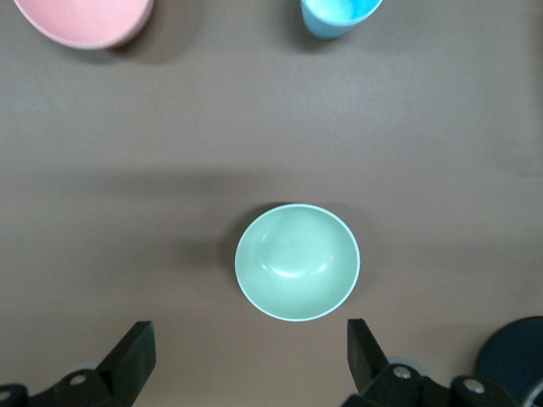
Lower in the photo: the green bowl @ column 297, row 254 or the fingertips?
The fingertips
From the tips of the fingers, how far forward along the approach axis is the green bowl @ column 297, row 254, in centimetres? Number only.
23.0
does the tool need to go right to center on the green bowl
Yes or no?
Yes
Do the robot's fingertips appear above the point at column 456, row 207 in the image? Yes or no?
No
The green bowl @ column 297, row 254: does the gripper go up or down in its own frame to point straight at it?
down
